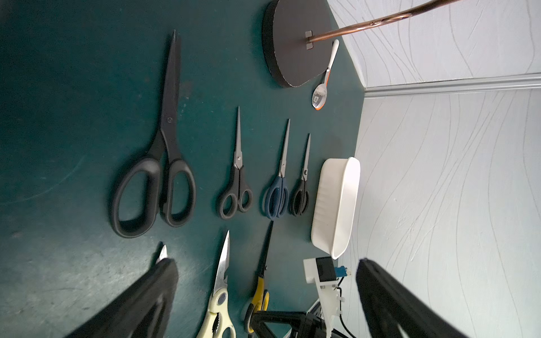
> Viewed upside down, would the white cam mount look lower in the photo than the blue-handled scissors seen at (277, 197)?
no
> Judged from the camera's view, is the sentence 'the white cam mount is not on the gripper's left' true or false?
true
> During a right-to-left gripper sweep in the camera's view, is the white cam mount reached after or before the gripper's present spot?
before
